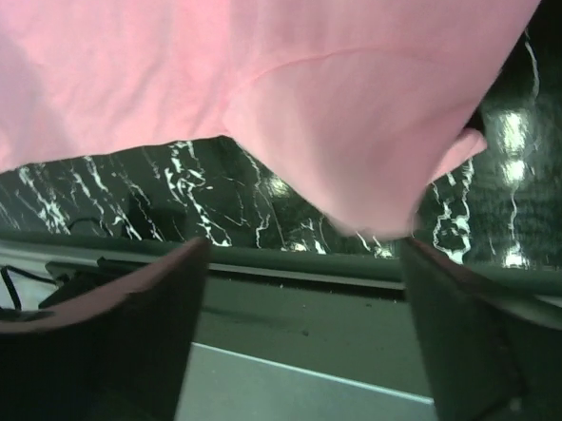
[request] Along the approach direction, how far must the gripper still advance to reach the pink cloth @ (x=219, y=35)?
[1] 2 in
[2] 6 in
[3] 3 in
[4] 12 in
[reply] 2
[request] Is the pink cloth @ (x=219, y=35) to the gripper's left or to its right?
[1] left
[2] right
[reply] 1
